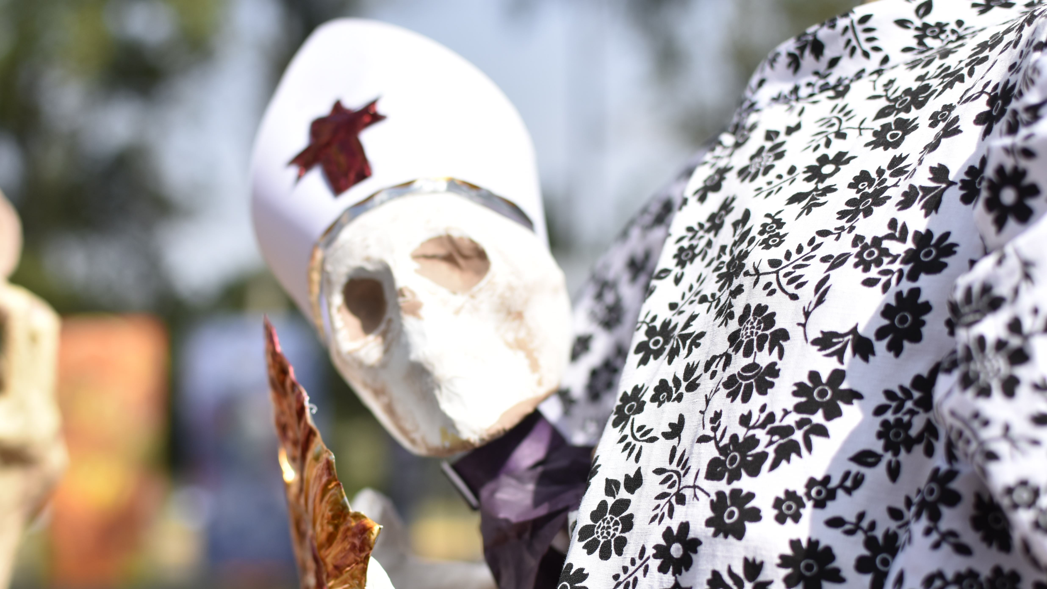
Q1. Camera distance of the white skull at column 443, row 318 in millimeters? Answer in JSON.
A1. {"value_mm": 891}

Q2. Camera distance of the purple fabric bow at column 524, row 507 in millimeters? Answer in JSON.
A2. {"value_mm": 890}

Q3. Camera distance of the white mitre hat in millimeters? Answer in JSON.
A3. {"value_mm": 925}

